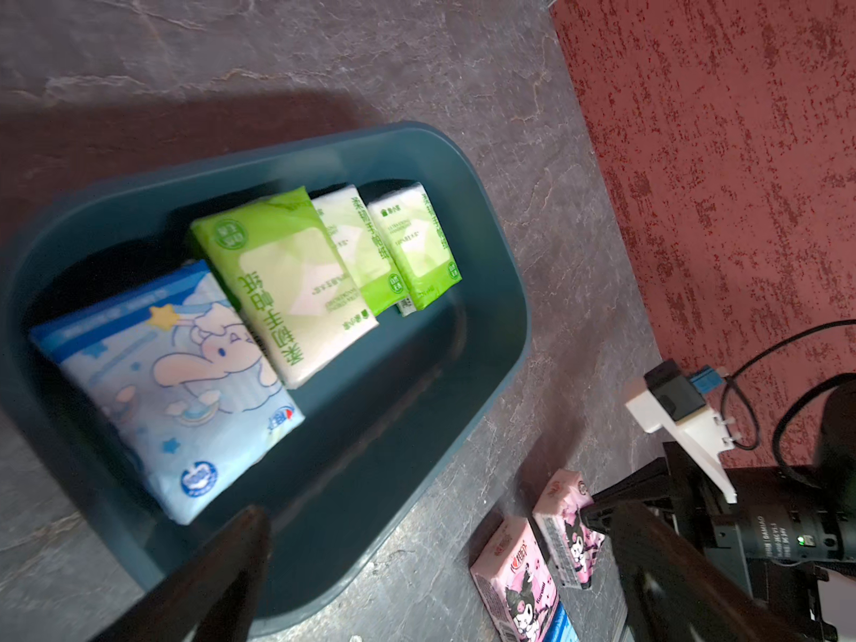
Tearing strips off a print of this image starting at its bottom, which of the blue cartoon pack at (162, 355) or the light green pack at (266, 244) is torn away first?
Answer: The blue cartoon pack.
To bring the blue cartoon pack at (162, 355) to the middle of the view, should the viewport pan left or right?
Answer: Left.
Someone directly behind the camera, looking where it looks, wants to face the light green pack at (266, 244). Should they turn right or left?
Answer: Left.
